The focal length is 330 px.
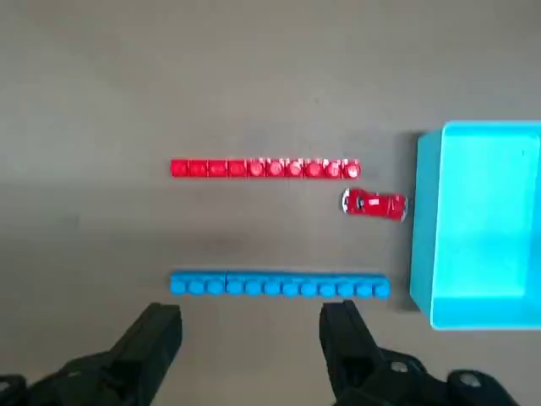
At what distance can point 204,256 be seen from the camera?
0.362 m

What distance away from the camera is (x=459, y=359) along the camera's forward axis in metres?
0.382

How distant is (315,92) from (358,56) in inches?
2.32

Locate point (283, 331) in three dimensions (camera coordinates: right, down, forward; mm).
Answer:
(12, 142, 371)

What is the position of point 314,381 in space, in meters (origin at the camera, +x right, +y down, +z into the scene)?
(0.049, 0.205, 0.380)

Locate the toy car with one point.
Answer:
[374, 205]

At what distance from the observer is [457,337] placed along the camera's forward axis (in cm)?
37.8

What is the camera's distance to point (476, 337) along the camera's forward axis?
0.378 meters

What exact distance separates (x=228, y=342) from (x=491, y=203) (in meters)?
0.330

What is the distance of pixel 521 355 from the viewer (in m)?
0.381

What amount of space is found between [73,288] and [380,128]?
0.383 meters

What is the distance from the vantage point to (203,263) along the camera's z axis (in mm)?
363

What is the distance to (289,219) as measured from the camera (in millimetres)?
359

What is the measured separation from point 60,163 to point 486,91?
463mm

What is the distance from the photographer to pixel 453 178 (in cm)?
34.5
